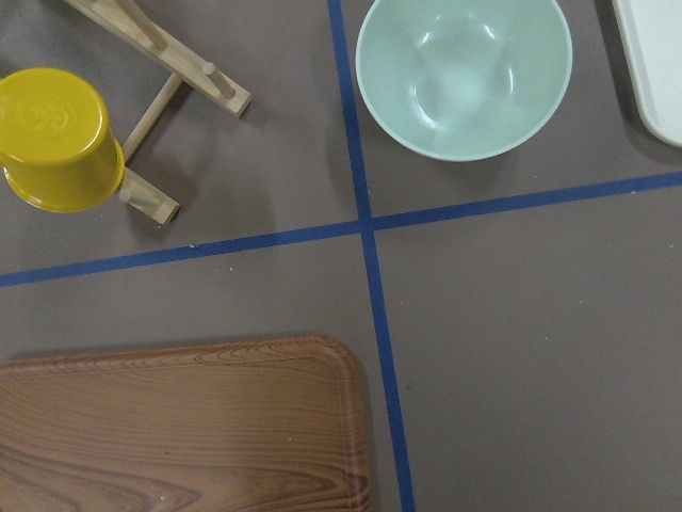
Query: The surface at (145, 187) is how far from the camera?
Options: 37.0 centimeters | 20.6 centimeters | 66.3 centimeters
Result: 37.0 centimeters
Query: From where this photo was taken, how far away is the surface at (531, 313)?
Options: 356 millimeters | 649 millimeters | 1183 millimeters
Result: 356 millimeters
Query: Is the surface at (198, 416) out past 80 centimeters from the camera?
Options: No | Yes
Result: No
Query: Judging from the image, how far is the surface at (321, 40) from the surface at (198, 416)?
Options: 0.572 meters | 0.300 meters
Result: 0.300 meters
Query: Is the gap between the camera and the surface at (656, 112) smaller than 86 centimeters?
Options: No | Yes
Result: Yes
